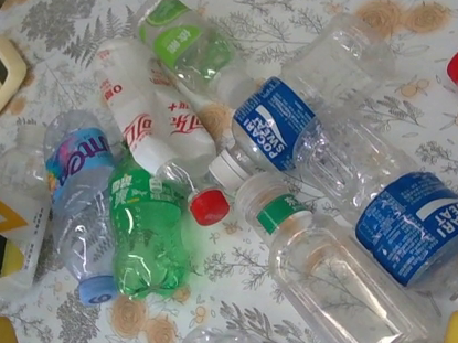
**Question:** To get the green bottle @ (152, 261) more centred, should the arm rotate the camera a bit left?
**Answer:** yes

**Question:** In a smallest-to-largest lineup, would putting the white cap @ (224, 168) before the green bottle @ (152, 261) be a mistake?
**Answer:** no

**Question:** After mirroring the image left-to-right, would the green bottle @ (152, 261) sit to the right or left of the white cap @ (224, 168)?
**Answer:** right

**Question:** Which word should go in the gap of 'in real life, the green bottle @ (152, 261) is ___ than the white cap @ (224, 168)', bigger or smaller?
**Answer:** bigger

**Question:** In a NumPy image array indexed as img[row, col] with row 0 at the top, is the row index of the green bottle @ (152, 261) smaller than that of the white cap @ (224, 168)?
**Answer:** no

